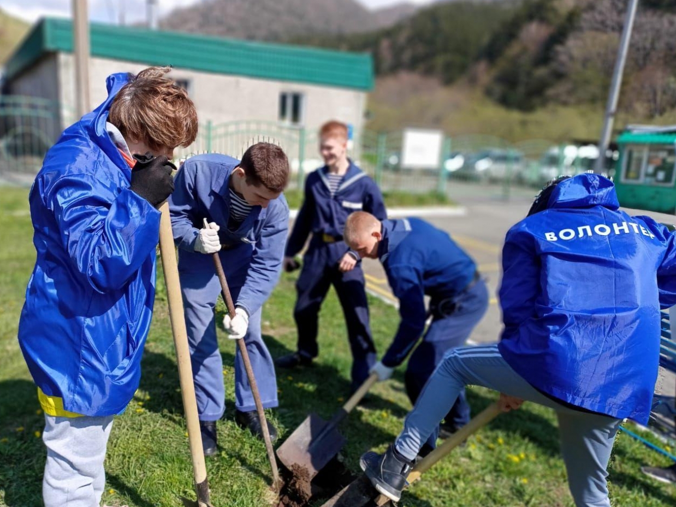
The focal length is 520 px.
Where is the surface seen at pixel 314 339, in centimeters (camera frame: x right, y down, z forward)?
(-19, 68, 413)

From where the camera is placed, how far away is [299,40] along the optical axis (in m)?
28.0

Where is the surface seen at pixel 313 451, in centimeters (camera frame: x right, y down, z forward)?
(-13, 107, 281)

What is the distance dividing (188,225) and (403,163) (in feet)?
41.8

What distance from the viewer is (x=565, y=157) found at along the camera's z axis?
16.4 metres

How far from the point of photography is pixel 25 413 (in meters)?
3.19

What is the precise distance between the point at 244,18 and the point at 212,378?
576 inches

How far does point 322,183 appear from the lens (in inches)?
155

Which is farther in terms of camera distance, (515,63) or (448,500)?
(515,63)

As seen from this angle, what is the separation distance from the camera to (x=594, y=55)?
5.43 metres

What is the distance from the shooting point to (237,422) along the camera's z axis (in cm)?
307

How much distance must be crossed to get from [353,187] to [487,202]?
1367 centimetres

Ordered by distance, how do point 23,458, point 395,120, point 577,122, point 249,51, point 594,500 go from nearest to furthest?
point 594,500
point 23,458
point 577,122
point 249,51
point 395,120

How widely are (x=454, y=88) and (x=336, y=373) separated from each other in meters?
47.5

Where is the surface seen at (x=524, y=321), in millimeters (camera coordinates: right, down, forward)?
(713, 261, 1990)

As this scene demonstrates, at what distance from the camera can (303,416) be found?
3371mm

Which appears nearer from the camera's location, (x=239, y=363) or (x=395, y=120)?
(x=239, y=363)

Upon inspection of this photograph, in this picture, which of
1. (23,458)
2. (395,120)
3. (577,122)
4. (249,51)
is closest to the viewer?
(23,458)

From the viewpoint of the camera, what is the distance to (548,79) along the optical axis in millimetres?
10483

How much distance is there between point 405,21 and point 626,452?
2598 inches

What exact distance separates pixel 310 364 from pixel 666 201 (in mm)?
3187

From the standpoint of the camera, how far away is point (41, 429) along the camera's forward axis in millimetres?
2973

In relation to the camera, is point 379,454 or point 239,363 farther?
point 239,363
